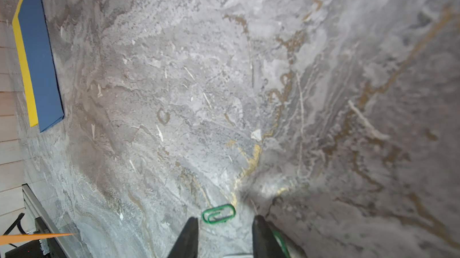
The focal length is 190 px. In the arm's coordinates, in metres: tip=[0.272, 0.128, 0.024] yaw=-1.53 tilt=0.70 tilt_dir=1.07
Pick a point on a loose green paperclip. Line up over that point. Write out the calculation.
Loose green paperclip: at (219, 213)
Going straight down, the gripper lands at: (245, 211)
Offset right in the image ≈ -0.018 m
Offset up in the image ≈ -0.007 m
Image right, in the arm's axes = (cos(yaw), sin(yaw)) = (cos(-1.53), sin(-1.53)) = (0.041, -0.999)
Image up, in the arm's axes = (-sin(yaw), cos(yaw)) = (0.999, 0.041)
Move = offset right × image right + offset up × image up = -0.018 × (0.041, -0.999) + (-0.007) × (0.999, 0.041) = (-0.008, 0.018) m
Target = tip + move = (0.272, 0.128) + (-0.008, 0.018) = (0.264, 0.146) m
Distance to move = √((-0.008)² + 0.018²) = 0.01970 m
Lined up to begin with (within 0.02 m)? 0.01970 < 0.02, so yes
